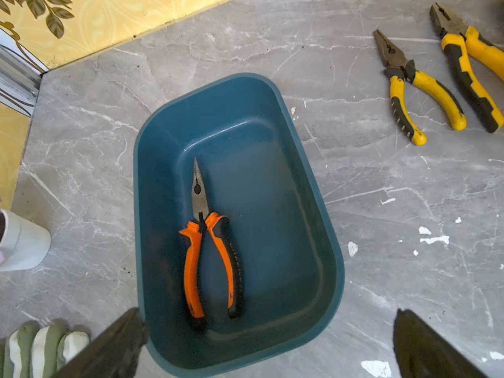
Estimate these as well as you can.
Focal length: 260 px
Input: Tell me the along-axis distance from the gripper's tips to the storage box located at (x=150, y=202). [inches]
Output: 6.2 in.
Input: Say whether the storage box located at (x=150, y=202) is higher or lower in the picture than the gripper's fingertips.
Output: Higher.
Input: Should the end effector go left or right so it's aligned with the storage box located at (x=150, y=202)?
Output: Left.
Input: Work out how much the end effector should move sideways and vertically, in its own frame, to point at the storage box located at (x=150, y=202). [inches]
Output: 4.5 in to the left, then 1.9 in down.
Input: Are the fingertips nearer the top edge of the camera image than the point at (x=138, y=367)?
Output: Yes.
